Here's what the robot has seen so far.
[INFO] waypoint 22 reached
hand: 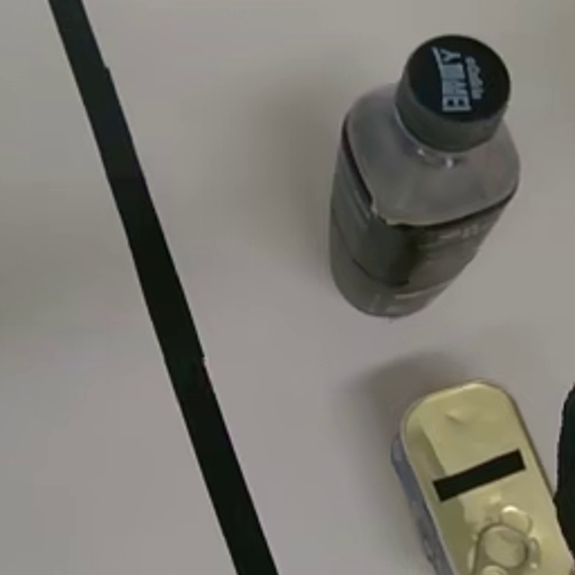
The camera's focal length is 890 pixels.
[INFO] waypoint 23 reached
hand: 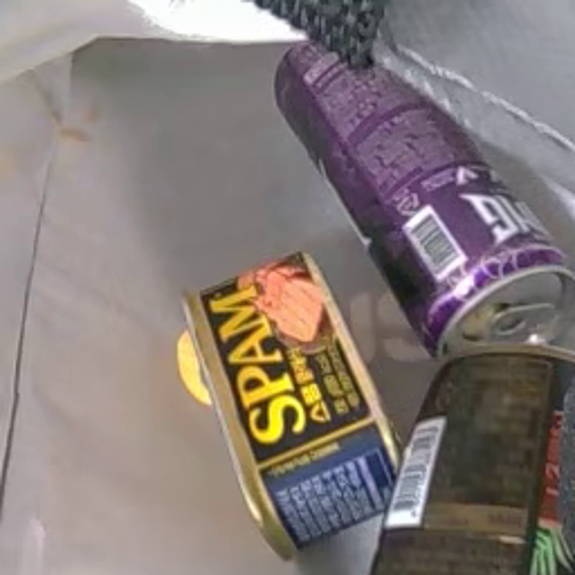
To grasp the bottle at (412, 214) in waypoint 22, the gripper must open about 7 centimeters.
